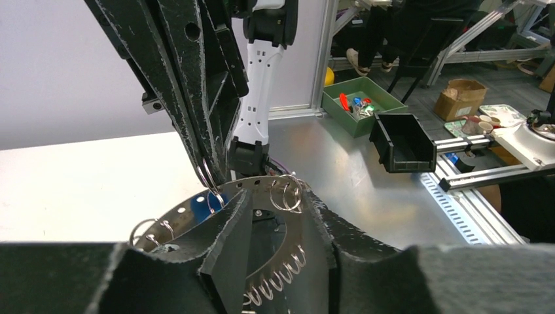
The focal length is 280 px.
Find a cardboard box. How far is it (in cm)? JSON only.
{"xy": [461, 97], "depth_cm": 239.7}
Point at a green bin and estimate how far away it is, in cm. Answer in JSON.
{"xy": [361, 87], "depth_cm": 98.9}
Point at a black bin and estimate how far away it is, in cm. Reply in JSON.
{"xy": [405, 146], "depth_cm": 79.9}
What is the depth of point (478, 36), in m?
3.067
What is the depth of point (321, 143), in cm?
80.0
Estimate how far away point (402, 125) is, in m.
0.797
